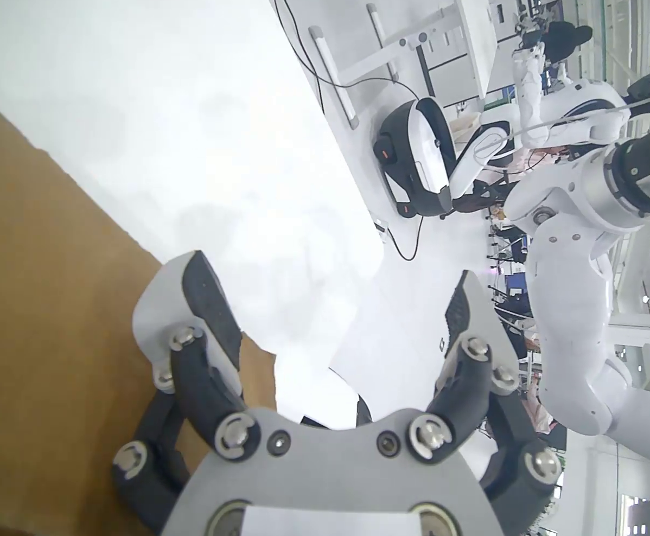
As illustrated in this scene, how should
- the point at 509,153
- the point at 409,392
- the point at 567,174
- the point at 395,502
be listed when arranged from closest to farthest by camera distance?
the point at 395,502 < the point at 567,174 < the point at 509,153 < the point at 409,392

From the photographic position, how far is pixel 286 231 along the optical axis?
305mm

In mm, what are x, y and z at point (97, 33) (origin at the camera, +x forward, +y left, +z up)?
(166, 162, 166)

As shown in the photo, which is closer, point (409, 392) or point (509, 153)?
point (509, 153)

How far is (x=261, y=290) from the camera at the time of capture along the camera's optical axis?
11.12 inches

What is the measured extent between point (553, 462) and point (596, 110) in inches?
64.10

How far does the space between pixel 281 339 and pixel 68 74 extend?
0.285 meters

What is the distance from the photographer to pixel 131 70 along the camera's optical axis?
18.4 centimetres

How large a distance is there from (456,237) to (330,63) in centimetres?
219.5

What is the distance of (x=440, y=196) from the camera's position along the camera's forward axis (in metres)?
1.570

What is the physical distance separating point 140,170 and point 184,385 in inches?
7.54

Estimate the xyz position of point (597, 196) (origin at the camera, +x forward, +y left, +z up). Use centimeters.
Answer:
(19.4, -22.9, 6.0)

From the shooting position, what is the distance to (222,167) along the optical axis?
0.799ft

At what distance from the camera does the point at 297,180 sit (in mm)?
316

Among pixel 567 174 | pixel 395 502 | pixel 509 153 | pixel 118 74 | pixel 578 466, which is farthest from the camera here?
pixel 578 466

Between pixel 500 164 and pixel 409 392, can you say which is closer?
pixel 500 164

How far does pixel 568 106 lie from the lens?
1063 millimetres

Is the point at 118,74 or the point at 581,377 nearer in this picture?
the point at 118,74

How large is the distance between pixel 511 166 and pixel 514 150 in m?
0.155

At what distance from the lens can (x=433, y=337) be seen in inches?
90.93

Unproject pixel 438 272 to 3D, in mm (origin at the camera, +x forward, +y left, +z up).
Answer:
(2385, -1063, -37)

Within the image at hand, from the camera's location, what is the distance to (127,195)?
18.8 cm

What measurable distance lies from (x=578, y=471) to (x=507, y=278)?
113.09 inches
